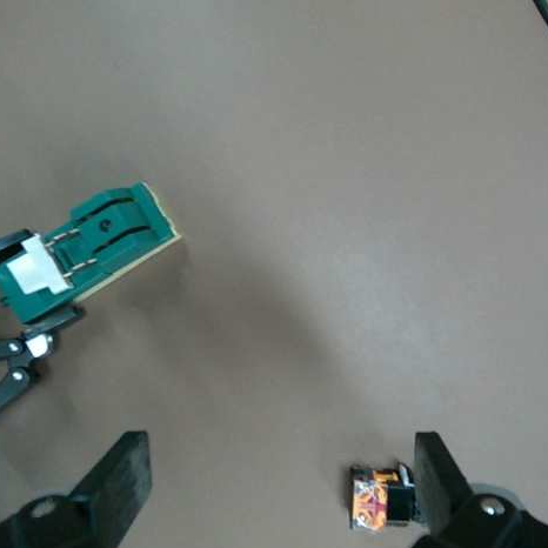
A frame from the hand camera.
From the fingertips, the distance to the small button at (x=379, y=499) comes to 7.2 in.
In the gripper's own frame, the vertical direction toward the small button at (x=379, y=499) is down.
